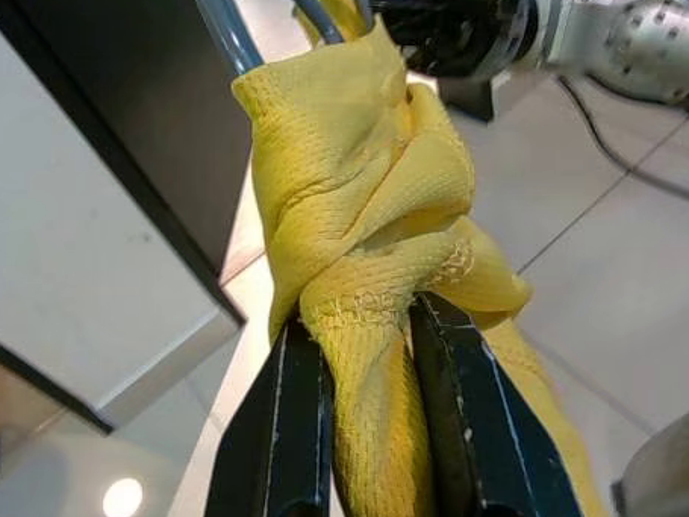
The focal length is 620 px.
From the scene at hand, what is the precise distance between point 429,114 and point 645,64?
0.300 metres

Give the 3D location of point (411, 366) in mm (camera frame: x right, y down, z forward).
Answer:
(9, 15, 87)

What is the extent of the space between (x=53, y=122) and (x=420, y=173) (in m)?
0.935

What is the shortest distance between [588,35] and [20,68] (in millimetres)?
788

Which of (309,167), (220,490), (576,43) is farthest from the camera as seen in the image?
(576,43)

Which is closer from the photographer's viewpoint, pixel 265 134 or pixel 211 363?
pixel 265 134

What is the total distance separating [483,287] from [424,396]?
5.2 centimetres

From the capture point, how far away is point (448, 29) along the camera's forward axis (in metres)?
0.340

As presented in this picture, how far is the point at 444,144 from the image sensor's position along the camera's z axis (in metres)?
0.116

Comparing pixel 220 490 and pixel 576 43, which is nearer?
pixel 220 490

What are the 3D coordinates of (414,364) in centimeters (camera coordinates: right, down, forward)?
(1.0, 1.5, 8.7)

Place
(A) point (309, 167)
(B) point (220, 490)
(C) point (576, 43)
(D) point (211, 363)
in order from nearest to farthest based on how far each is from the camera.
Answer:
(B) point (220, 490)
(A) point (309, 167)
(C) point (576, 43)
(D) point (211, 363)

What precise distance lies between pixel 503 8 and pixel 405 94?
229 mm

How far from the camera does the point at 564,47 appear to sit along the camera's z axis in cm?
37.4

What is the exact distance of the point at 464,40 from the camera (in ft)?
1.121

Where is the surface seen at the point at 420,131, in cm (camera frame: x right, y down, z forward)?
(1.5, -2.5, 12.0)

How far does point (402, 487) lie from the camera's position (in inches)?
3.02

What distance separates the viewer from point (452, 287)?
0.120m

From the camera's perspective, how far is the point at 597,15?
1.188 feet

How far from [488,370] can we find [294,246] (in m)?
0.033

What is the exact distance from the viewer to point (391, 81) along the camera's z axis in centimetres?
12.5

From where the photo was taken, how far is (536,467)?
69 mm

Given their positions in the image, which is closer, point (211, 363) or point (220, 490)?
point (220, 490)
